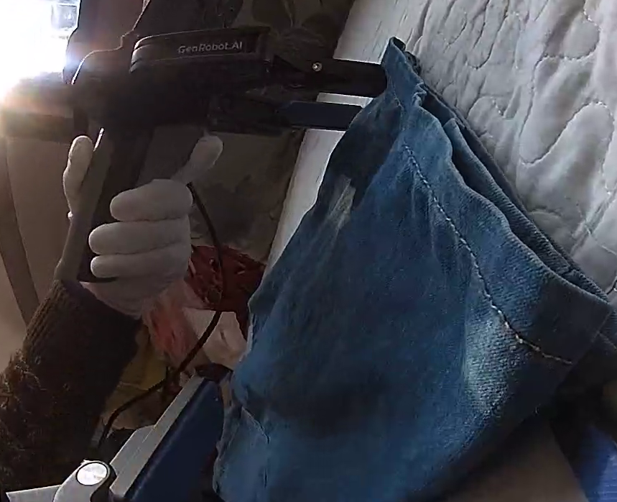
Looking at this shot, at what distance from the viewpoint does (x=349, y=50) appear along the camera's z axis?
0.39 m

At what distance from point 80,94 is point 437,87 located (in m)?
0.17

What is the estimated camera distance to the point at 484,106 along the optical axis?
139mm

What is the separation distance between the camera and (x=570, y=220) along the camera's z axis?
95 mm

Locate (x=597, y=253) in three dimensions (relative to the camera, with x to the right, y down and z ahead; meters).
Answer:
(0.066, 0.000, 0.086)

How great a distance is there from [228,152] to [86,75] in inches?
15.60

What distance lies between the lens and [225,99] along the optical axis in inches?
7.26

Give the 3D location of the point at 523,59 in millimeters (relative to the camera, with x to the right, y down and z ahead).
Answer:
(65, -61, 118)

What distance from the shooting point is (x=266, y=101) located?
192mm

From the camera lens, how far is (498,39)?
13.2 centimetres

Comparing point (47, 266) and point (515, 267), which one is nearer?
point (515, 267)

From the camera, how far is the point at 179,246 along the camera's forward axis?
0.802ft

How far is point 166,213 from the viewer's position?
23.0 cm

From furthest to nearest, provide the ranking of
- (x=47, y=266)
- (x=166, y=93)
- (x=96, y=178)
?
(x=47, y=266)
(x=96, y=178)
(x=166, y=93)

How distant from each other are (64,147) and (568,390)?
119.8 centimetres

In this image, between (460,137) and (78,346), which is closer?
(460,137)

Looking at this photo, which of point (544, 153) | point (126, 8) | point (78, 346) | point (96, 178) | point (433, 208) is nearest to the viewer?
point (544, 153)

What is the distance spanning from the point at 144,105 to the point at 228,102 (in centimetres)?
3.9

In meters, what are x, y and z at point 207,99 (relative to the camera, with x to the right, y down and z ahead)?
(-0.045, -0.065, 0.182)

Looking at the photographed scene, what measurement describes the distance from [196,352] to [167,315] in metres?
0.11

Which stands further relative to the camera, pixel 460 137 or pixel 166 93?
pixel 166 93

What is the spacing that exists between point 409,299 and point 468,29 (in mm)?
111

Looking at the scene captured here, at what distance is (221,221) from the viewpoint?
2.222 ft
